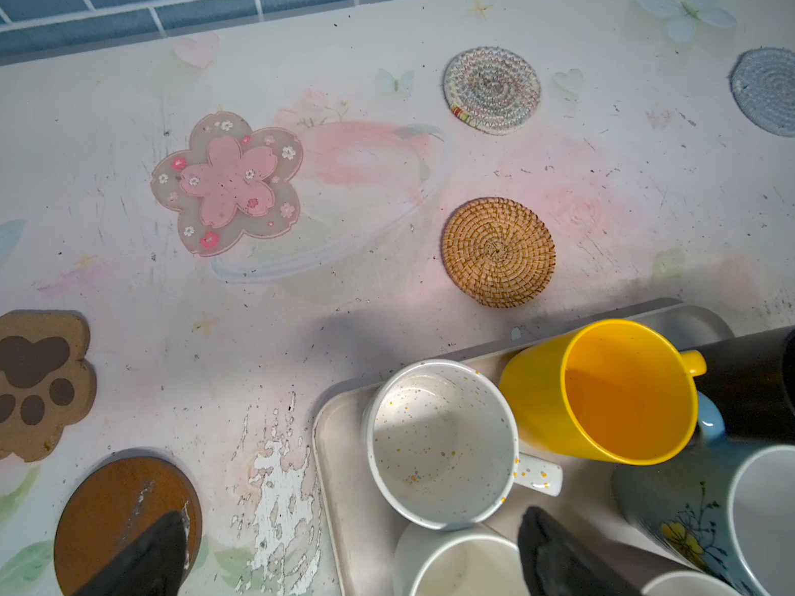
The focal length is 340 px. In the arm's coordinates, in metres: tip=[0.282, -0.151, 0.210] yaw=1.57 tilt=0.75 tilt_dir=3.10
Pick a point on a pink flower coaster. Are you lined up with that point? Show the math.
Pink flower coaster: at (223, 183)
Where the gripper would land, going straight down: (345, 450)
Error right in the image: about -0.125 m
Error up in the image: about 0.239 m
Image right, in the arm's axes = (cos(yaw), sin(yaw)) = (cos(1.57), sin(1.57)) = (0.001, 1.000)
Image up, in the arm's axes = (-sin(yaw), cos(yaw)) = (-1.000, 0.001)
Move = error right * image right + error up * image up = -0.125 * (0.001, 1.000) + 0.239 * (-1.000, 0.001) = (-0.239, -0.125) m
New position = tip + move = (0.282, -0.151) + (-0.239, -0.125) = (0.043, -0.276) m
Length of the move = sqrt((-0.239)^2 + (-0.125)^2) = 0.270 m
Lined up (within 0.02 m)? 0.270 >= 0.02, so no
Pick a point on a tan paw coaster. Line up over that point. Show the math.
Tan paw coaster: at (27, 392)
Where the gripper would land, going straight down: (345, 450)
Error right in the image: about -0.276 m
Error up in the image: about 0.045 m
Image right, in the arm's axes = (cos(yaw), sin(yaw)) = (cos(1.57), sin(1.57)) = (0.001, 1.000)
Image up, in the arm's axes = (-sin(yaw), cos(yaw)) = (-1.000, 0.001)
Move = error right * image right + error up * image up = -0.276 * (0.001, 1.000) + 0.045 * (-1.000, 0.001) = (-0.045, -0.276) m
New position = tip + move = (0.282, -0.151) + (-0.045, -0.276) = (0.237, -0.427) m
Length of the move = sqrt((-0.045)^2 + (-0.276)^2) = 0.280 m
Lined up to begin with (within 0.02 m)? 0.280 >= 0.02, so no
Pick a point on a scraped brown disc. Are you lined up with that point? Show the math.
Scraped brown disc: at (135, 489)
Where the gripper would land, going straight down: (345, 450)
Error right in the image: about -0.167 m
Error up in the image: about -0.026 m
Image right, in the arm's axes = (cos(yaw), sin(yaw)) = (cos(1.57), sin(1.57)) = (0.001, 1.000)
Image up, in the arm's axes = (-sin(yaw), cos(yaw)) = (-1.000, 0.001)
Move = error right * image right + error up * image up = -0.167 * (0.001, 1.000) + (-0.026) * (-1.000, 0.001) = (0.026, -0.167) m
New position = tip + move = (0.282, -0.151) + (0.026, -0.167) = (0.308, -0.318) m
Length of the move = sqrt(0.026^2 + (-0.167)^2) = 0.169 m
Lined up (within 0.02 m)? 0.169 >= 0.02, so no
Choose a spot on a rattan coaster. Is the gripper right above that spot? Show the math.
Rattan coaster: at (496, 244)
Where the gripper would land, going straight down: (345, 450)
Error right in the image: about 0.145 m
Error up in the image: about 0.175 m
Image right, in the arm's axes = (cos(yaw), sin(yaw)) = (cos(1.57), sin(1.57)) = (0.001, 1.000)
Image up, in the arm's axes = (-sin(yaw), cos(yaw)) = (-1.000, 0.001)
Move = error right * image right + error up * image up = 0.145 * (0.001, 1.000) + 0.175 * (-1.000, 0.001) = (-0.175, 0.145) m
New position = tip + move = (0.282, -0.151) + (-0.175, 0.145) = (0.107, -0.006) m
Length of the move = sqrt((-0.175)^2 + 0.145^2) = 0.227 m
Lined up (within 0.02 m)? 0.227 >= 0.02, so no
